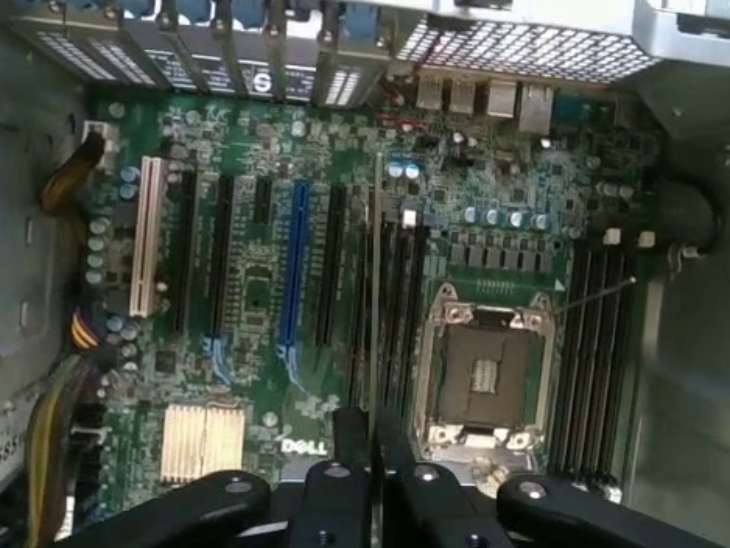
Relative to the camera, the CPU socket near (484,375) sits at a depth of 0.368 metres.
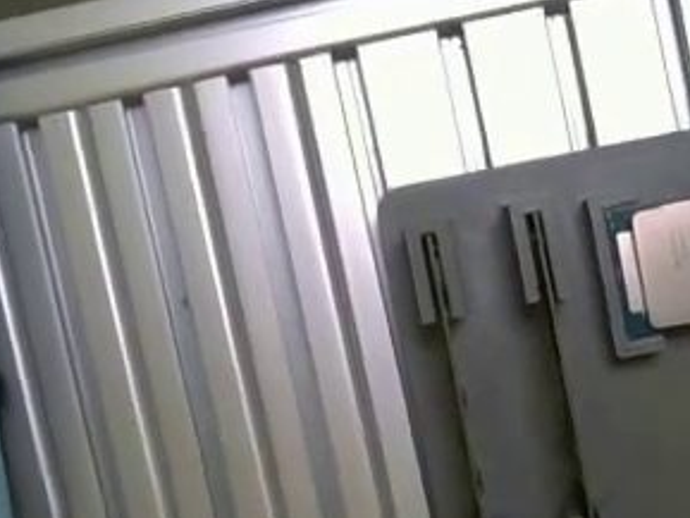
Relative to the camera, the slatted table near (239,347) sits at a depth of 0.358 metres.
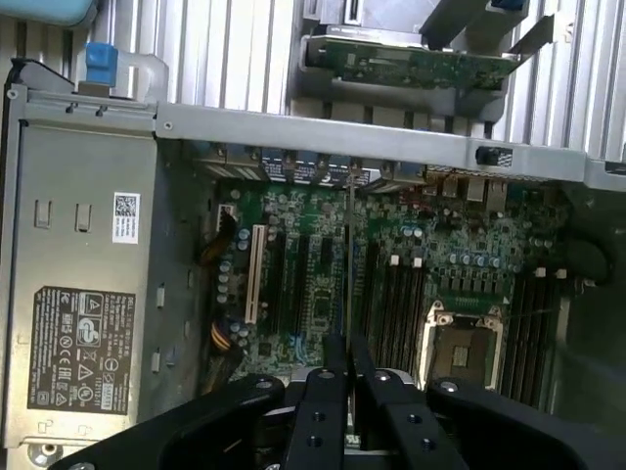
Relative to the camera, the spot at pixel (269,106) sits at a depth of 0.359 metres.
